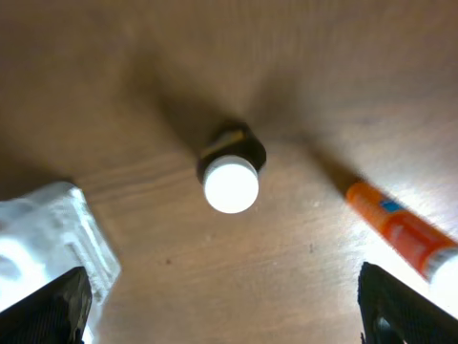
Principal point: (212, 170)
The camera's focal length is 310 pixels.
1. Along the camera axes (x right, y down, z forward), how far is the orange Redoxon tube from the camera in each direction? Give signed values in inches.
[4.7, 1.6, 7.0]
